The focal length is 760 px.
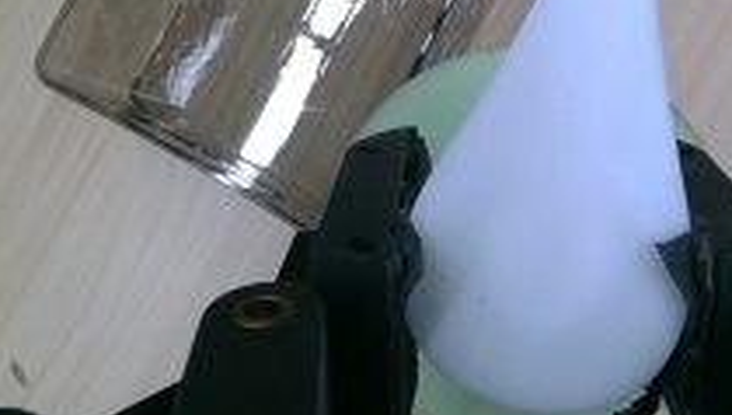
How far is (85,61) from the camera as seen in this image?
0.368 meters

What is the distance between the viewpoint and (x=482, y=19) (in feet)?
1.217

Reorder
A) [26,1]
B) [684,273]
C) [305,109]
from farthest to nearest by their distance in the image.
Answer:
[26,1] → [305,109] → [684,273]

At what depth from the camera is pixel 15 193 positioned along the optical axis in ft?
1.406

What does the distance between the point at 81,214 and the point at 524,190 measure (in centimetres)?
37.4

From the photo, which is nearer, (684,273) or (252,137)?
(684,273)

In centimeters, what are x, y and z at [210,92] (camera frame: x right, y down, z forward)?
(-8.0, -6.1, 40.4)

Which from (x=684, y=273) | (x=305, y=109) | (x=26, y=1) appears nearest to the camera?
(x=684, y=273)

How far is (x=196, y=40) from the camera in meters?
0.406

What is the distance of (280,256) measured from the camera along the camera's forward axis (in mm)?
395

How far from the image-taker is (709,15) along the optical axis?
1.147ft

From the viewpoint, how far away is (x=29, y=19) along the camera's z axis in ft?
1.410

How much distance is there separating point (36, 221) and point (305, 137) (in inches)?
6.04

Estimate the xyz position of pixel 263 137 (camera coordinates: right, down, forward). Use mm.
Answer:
(-52, -37, 398)

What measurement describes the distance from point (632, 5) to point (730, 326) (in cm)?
3.8

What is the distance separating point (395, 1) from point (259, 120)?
93 mm

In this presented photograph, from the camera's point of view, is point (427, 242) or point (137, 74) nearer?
point (427, 242)

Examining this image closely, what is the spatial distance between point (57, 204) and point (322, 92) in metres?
0.156

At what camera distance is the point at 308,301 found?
0.075 m

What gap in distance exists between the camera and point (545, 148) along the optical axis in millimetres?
84

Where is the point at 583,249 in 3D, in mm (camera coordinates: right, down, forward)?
(24, 5, 83)

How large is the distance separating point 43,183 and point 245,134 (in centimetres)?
11.5

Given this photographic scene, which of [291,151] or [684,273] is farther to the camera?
[291,151]
